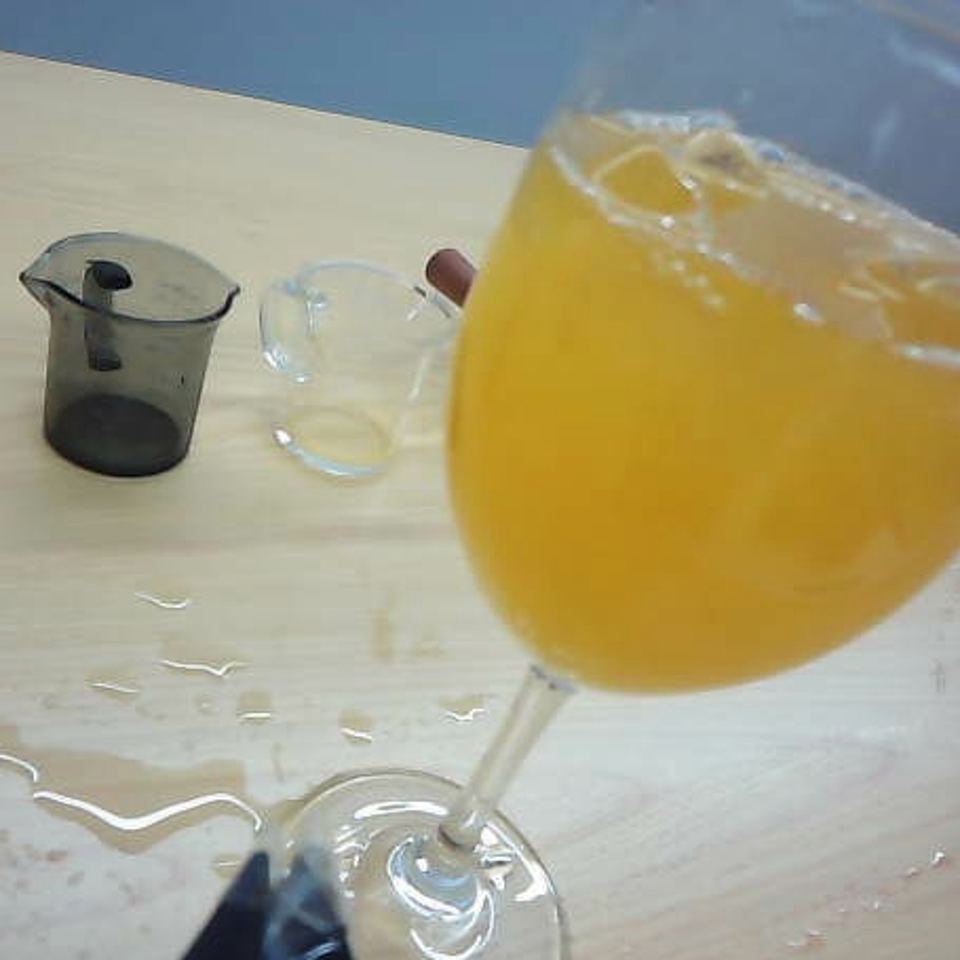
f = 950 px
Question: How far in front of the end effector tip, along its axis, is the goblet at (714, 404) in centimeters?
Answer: 3.3

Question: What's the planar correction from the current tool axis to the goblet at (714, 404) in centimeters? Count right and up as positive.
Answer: (4.6, 3.9)

